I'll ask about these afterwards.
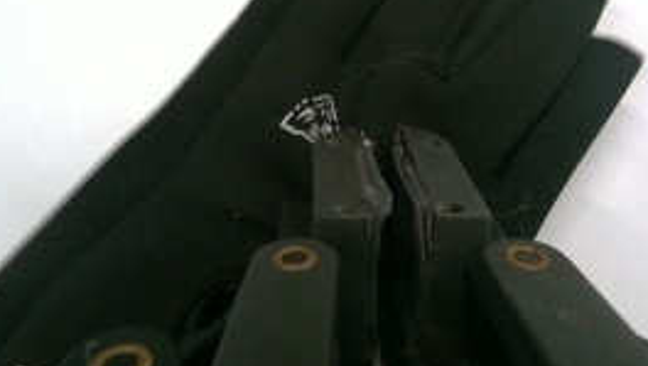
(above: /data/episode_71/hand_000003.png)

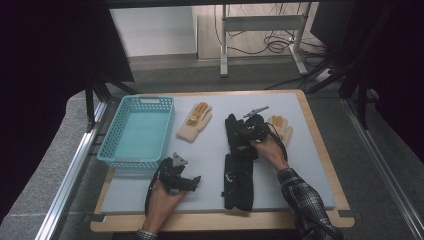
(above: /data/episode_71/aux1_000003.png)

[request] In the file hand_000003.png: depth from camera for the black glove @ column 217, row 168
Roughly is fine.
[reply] approximately 119 mm
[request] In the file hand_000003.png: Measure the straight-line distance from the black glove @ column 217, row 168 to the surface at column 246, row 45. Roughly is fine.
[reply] approximately 37 mm
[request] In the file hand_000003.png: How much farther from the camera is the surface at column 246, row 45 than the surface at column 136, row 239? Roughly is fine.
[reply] approximately 25 mm
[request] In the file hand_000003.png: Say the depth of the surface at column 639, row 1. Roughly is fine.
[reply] approximately 139 mm
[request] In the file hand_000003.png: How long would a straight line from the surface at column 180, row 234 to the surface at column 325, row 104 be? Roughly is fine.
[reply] approximately 44 mm
